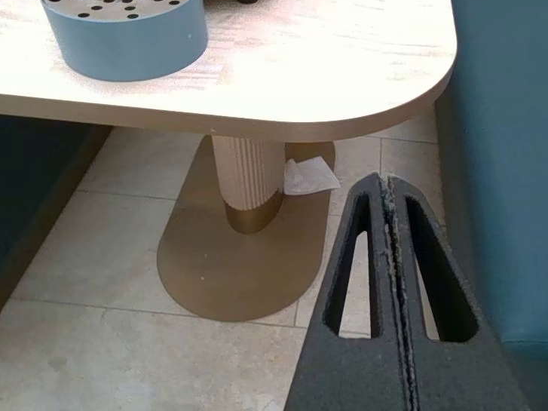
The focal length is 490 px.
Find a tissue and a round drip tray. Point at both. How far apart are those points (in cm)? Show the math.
Tissue: pixel (310, 176), depth ~ 126.8 cm
Round drip tray: pixel (123, 11), depth ~ 35.7 cm
Offset across the image ~ 10.3 cm
Depth offset = 126.8 - 35.7 = 91.1 cm
Distance = sqrt(offset across the image**2 + depth offset**2) = sqrt(10.3**2 + 91.1**2) = 91.7 cm
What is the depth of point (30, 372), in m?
0.927
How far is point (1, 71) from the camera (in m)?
0.379
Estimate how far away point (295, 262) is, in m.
1.122
